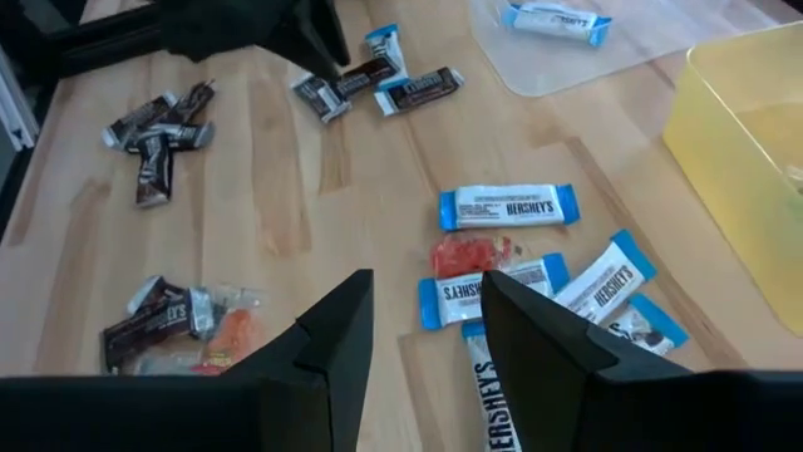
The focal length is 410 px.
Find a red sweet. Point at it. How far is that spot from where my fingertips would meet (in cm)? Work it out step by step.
Where the fingertips would meet: at (439, 293), depth ≈ 10.9 cm
Red sweet: at (471, 255), depth ≈ 26.1 cm
Ahead = object depth − fingertip depth = 26.1 − 10.9 = 15.2 cm
Right of the fingertips ≈ 3.5 cm
Down from the fingertips ≈ 0.1 cm
Total distance = √(ahead² + right² + down²) = √(15.2² + 3.5² + 0.1²) = 15.6 cm
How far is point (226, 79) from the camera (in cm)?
42.4
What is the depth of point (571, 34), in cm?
36.1
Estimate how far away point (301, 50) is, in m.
0.299
